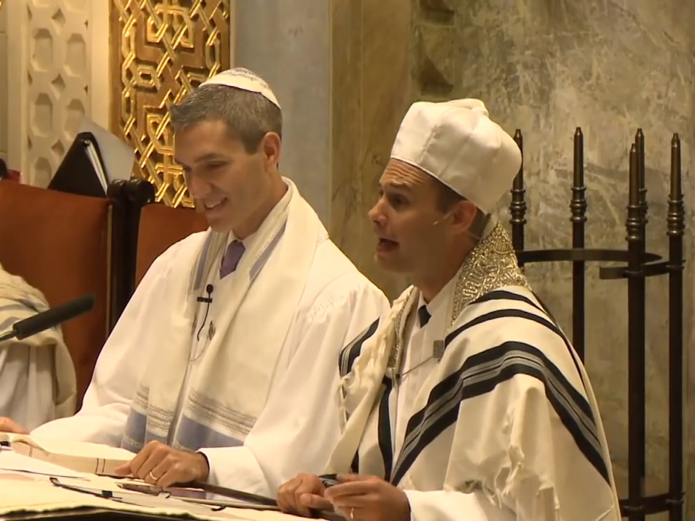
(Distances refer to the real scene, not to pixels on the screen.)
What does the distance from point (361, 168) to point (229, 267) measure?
2887 mm

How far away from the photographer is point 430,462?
221 inches

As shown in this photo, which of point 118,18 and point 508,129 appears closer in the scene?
point 508,129

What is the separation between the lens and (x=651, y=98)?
10.1 metres

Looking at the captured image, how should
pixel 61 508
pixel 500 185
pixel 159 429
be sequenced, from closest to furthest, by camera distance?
pixel 61 508
pixel 500 185
pixel 159 429

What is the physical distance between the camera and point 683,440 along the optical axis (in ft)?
32.3

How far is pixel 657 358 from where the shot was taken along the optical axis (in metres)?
10.1

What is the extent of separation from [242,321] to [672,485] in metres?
2.01

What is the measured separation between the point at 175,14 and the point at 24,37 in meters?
1.23

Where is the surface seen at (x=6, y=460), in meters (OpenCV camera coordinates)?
(-0.67, 0.39, 5.99)

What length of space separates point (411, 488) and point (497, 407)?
0.34m

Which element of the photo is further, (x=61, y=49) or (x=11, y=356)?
(x=61, y=49)

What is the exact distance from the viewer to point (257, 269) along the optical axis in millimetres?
7494

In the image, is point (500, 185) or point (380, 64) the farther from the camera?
point (380, 64)

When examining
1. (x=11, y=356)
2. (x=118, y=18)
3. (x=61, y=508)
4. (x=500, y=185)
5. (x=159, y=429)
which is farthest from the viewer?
(x=118, y=18)

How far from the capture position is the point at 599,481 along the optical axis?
5.53 metres

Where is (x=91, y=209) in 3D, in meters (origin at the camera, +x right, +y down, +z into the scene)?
(-0.84, -0.17, 9.98)

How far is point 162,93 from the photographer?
12.9 m

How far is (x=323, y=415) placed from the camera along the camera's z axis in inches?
275

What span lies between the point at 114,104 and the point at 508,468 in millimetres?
8008

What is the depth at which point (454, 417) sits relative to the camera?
557cm

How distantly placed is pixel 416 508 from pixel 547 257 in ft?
12.7

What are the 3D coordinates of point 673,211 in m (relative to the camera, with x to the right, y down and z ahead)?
(0.94, -0.14, 8.79)
